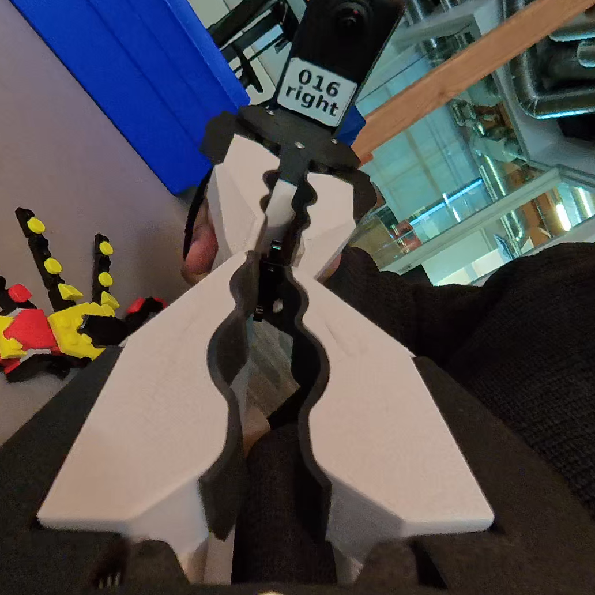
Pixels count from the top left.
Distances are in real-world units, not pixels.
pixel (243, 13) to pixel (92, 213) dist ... 150.1 centimeters
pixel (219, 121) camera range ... 23.3 centimeters
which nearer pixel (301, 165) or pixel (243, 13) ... Pixel (301, 165)
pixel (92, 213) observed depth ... 29.7 centimeters
